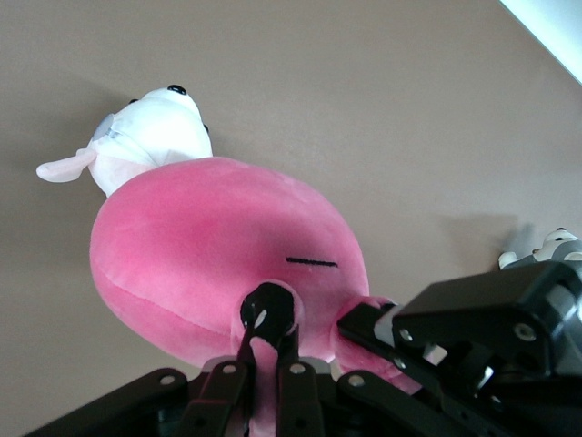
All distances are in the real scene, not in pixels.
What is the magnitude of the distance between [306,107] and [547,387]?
43.2cm

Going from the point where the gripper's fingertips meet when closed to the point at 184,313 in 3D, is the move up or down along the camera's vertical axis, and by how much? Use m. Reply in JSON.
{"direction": "up", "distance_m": 0.019}

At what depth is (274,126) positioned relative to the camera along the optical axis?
0.484 metres

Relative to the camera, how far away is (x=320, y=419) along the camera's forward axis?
0.287 feet

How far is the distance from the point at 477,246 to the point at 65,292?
729 millimetres

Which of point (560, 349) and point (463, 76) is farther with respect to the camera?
point (463, 76)

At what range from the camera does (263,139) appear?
1.583 ft

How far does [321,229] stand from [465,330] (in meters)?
0.081

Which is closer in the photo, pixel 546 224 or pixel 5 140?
pixel 5 140

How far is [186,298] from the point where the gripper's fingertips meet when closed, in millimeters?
49

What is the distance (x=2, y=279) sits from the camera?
397mm

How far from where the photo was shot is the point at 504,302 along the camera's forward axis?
13.0cm

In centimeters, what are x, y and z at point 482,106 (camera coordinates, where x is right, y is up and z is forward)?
(34.3, 21.0, 63.7)

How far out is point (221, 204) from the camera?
18.2 cm

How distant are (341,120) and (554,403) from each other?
0.450m

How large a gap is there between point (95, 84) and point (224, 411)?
41.2 cm

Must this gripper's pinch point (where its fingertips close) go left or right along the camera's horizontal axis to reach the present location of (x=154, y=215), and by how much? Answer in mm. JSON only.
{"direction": "left", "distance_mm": 61}

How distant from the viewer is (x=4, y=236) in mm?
388

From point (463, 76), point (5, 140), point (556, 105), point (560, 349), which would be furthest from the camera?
point (556, 105)

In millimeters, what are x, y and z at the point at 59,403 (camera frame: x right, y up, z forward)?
(-307, -237, 457)

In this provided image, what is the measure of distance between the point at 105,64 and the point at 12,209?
0.190 meters

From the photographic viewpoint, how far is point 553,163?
76.7 cm

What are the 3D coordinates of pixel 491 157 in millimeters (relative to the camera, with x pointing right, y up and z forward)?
(384, 127, 680)

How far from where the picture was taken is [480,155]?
2.186 ft

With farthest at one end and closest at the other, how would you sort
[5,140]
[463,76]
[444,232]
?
[444,232] > [463,76] > [5,140]

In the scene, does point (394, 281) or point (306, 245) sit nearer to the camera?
point (306, 245)

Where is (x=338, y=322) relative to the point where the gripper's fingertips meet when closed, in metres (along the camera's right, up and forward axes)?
(0.032, 0.013, 0.008)
